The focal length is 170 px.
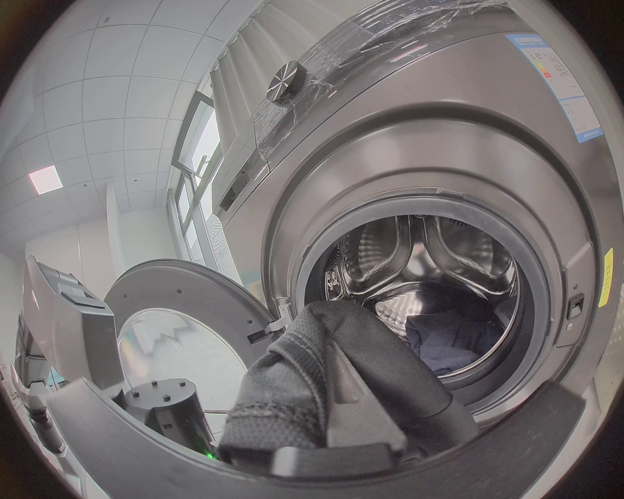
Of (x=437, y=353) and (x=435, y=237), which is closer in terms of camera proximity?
(x=437, y=353)

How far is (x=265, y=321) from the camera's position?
0.856 feet

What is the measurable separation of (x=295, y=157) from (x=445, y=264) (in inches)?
15.47

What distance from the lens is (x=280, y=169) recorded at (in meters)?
0.197

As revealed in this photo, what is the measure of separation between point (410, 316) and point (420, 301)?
4.9cm

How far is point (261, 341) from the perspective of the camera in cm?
24.7

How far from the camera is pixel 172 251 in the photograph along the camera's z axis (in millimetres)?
3036

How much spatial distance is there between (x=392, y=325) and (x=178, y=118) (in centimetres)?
293.3

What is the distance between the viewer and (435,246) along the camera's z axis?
339mm

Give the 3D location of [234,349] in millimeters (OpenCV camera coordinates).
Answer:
(-127, 166, 237)

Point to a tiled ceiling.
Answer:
(98, 84)

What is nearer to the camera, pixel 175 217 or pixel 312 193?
pixel 312 193

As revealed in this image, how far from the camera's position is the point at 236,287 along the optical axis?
265 mm

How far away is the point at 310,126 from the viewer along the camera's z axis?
15.5cm

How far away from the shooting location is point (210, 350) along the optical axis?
21.5cm

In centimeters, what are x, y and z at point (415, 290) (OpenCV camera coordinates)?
(27.8, 11.2, 40.5)

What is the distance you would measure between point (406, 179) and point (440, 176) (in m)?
0.029

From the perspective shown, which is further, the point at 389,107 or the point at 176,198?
the point at 176,198
